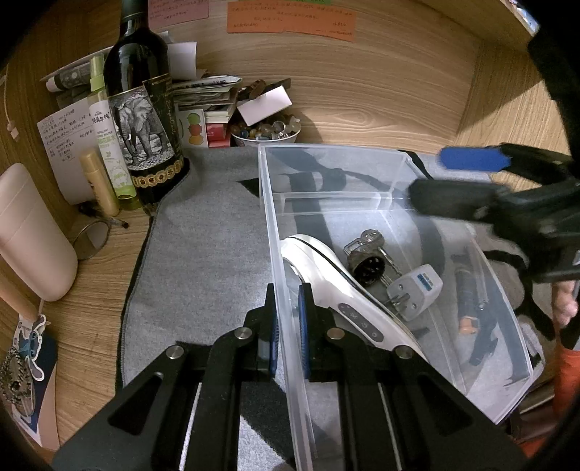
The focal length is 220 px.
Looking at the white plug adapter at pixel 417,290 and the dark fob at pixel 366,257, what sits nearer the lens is the white plug adapter.
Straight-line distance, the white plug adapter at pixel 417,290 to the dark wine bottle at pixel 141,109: twenty-eight centimetres.
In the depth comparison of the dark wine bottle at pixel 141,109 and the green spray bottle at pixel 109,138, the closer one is the dark wine bottle.
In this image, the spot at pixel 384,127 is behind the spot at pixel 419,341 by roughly twenty-four centimetres.
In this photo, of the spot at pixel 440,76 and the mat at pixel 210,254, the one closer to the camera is the mat at pixel 210,254.
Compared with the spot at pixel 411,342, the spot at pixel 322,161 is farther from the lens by nine centimetres.
